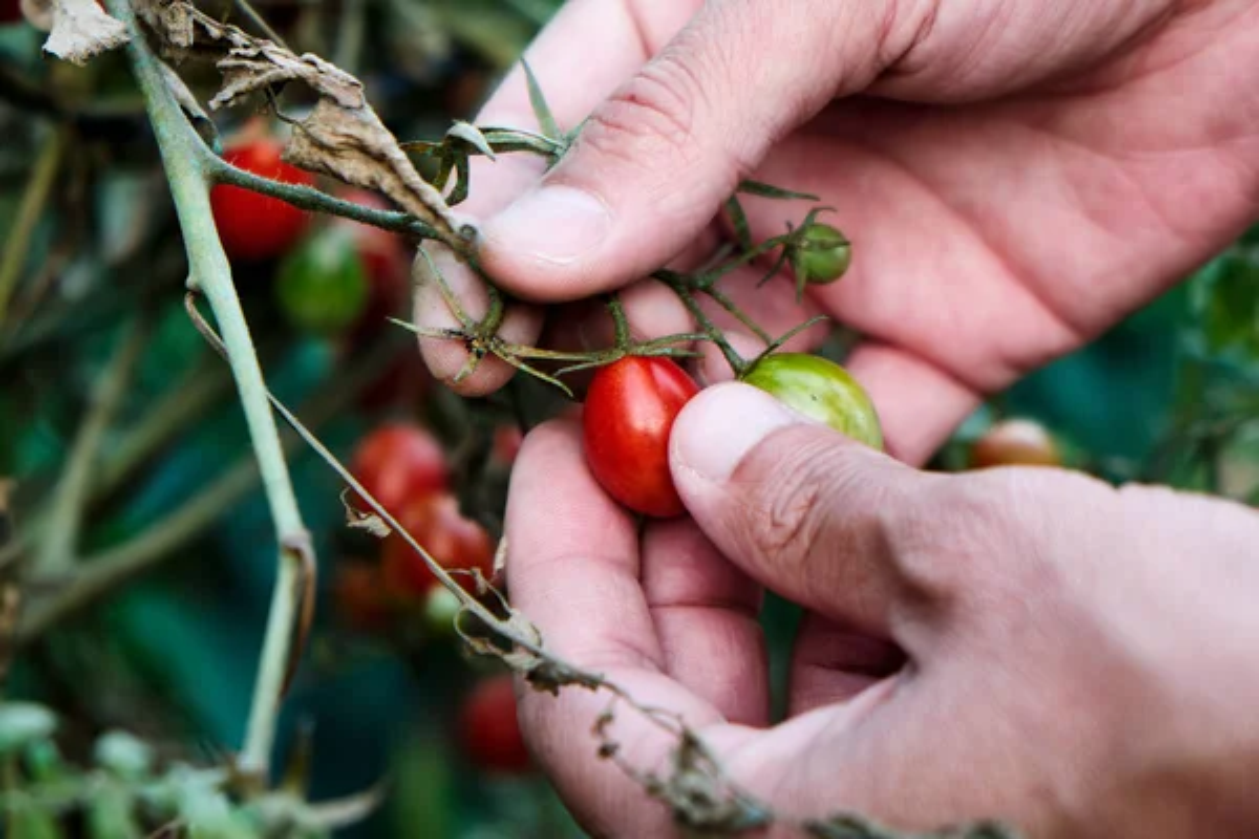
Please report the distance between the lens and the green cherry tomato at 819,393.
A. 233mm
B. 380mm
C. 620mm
B.

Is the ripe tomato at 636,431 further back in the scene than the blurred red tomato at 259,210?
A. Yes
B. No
B.

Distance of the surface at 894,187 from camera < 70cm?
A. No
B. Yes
B.

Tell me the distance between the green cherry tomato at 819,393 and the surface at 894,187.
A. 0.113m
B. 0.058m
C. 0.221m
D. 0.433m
A.

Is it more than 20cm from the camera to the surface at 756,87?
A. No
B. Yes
B.

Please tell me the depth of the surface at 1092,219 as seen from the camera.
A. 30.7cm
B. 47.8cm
B.

